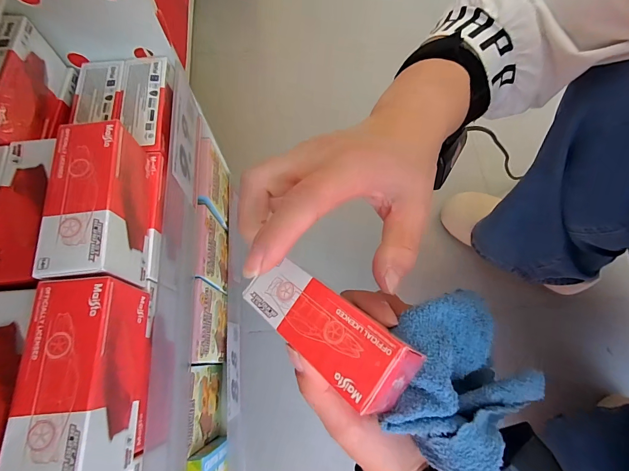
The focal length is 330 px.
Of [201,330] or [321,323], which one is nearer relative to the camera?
[321,323]

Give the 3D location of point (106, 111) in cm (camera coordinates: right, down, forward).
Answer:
(-14.7, -8.7, 23.5)

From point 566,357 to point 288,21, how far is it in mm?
898

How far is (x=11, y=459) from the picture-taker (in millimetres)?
127

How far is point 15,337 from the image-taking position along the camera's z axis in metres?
0.158

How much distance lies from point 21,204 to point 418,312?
0.226m

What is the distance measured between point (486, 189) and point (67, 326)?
682 millimetres

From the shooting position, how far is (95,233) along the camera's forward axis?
0.159 meters

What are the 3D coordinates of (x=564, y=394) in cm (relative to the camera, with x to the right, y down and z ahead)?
(36.7, 23.3, 48.9)

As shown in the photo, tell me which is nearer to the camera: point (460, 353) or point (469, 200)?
point (460, 353)

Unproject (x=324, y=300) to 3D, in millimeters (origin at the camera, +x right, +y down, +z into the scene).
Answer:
(5, 30, 157)

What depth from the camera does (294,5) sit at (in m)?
0.798

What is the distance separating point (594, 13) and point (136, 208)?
298 millimetres

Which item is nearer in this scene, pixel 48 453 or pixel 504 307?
pixel 48 453

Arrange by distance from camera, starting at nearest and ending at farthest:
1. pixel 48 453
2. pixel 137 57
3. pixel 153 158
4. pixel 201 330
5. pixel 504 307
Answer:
pixel 48 453
pixel 153 158
pixel 137 57
pixel 201 330
pixel 504 307

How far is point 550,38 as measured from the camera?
224 mm

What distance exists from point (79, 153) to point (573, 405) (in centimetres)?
64.9

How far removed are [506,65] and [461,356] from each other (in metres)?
0.214

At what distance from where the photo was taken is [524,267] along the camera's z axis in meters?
0.479

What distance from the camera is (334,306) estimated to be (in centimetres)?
15.4

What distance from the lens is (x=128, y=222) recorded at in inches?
7.15

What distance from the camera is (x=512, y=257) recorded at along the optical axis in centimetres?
47.1

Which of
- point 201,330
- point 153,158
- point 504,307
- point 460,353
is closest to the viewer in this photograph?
point 460,353
